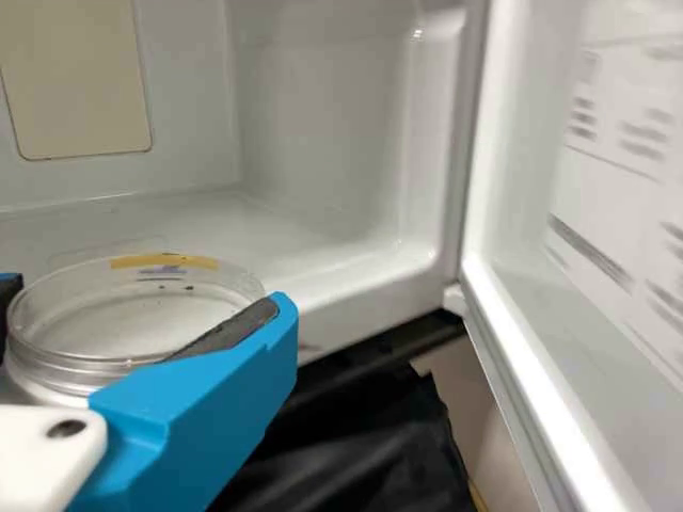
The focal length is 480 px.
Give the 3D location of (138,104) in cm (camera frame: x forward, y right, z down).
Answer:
(38.6, -16.2, -12.1)

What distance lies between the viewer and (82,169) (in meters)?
0.386

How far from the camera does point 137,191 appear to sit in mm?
410

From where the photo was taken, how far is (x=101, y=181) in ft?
1.300

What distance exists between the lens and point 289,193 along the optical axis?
37.9 centimetres

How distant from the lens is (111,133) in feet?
1.261

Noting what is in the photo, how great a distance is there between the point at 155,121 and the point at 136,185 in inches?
2.21

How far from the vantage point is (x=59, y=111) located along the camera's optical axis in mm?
362

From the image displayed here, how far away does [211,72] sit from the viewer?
40.9 centimetres

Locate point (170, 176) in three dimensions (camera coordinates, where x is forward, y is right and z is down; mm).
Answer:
(421, -149, -69)

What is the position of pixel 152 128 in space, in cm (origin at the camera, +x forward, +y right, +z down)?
(39.9, -15.6, -10.5)

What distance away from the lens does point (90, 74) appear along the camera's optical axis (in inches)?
14.27

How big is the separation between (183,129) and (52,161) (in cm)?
10.2

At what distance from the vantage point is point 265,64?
0.381 meters

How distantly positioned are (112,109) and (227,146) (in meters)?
0.097
